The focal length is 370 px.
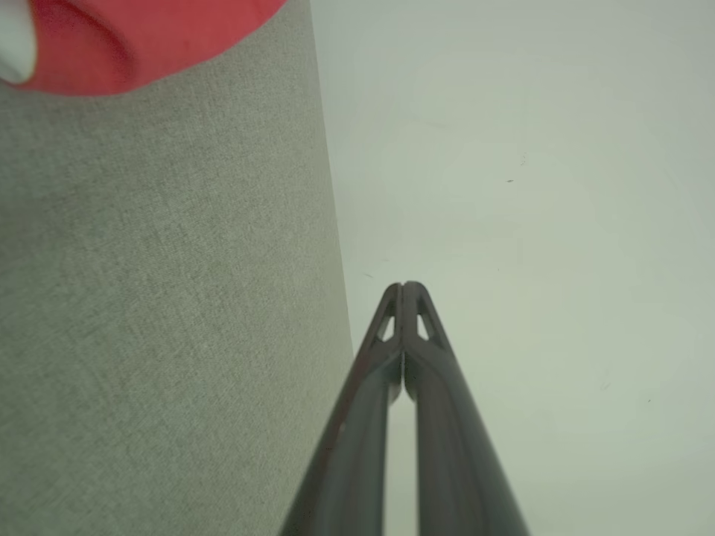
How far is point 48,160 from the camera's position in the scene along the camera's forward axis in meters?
0.139

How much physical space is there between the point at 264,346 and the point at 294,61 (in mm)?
289

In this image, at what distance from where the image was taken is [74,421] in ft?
0.481

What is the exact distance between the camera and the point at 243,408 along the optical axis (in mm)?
259

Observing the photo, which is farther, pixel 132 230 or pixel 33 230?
pixel 132 230

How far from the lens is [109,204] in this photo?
162mm

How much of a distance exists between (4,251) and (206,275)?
0.332ft

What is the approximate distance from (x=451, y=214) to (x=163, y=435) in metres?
0.511

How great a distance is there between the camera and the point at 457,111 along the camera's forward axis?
1.799 ft

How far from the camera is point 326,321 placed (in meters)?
0.458

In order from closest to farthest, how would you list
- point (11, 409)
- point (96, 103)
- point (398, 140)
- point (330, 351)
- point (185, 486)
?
1. point (11, 409)
2. point (96, 103)
3. point (185, 486)
4. point (330, 351)
5. point (398, 140)

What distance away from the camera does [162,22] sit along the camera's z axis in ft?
0.459

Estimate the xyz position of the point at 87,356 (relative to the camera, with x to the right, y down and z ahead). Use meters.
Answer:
(-0.107, 0.035, 0.152)

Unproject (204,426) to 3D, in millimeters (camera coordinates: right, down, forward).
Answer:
(-89, 94, 217)

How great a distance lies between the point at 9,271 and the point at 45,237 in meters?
0.017

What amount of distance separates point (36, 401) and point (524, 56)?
24.21 inches

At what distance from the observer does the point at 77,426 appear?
148mm

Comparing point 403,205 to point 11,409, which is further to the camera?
point 403,205

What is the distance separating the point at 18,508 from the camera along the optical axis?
0.416ft

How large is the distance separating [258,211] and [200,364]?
0.409 feet

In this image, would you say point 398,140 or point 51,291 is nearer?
point 51,291

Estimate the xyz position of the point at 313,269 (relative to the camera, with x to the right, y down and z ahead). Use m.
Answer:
(-0.048, 0.002, 0.423)

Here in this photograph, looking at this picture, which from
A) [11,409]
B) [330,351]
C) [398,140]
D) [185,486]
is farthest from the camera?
[398,140]
